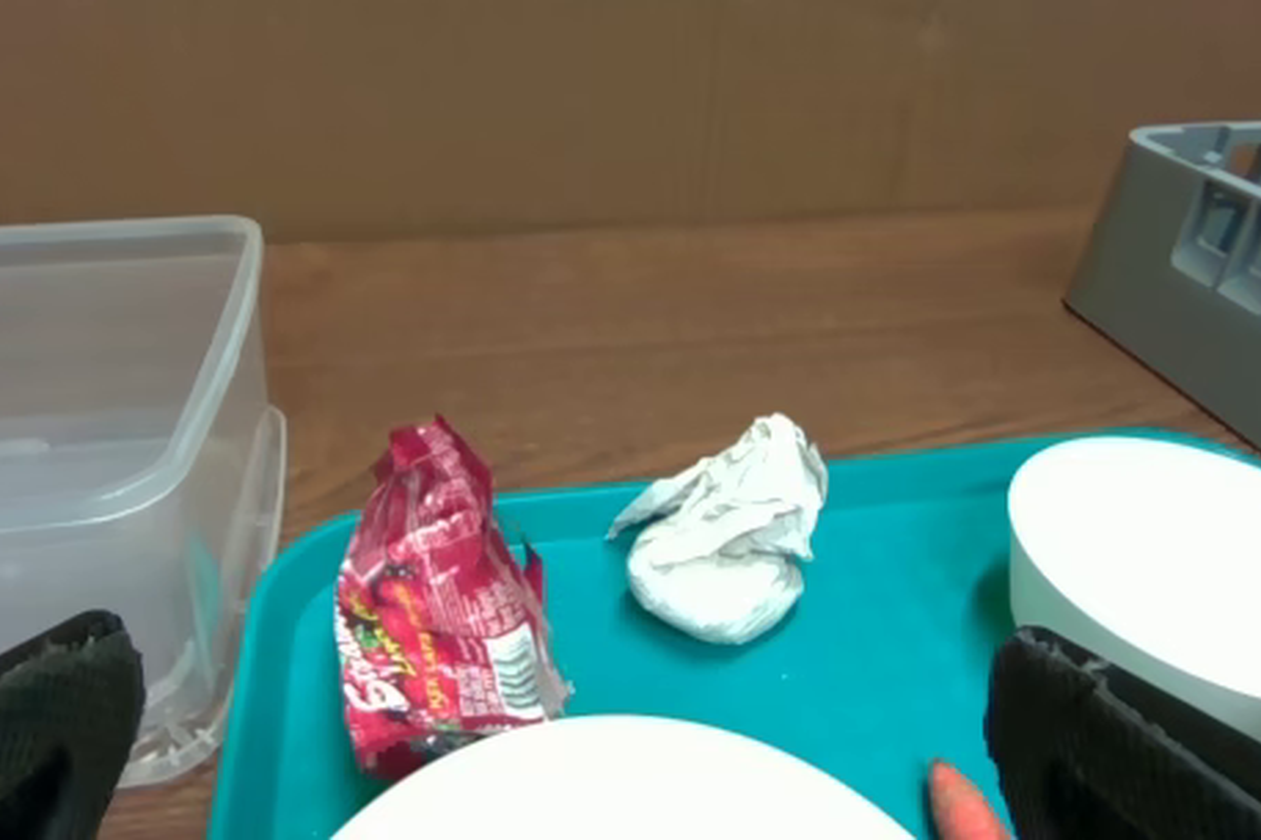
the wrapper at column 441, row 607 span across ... 70 mm
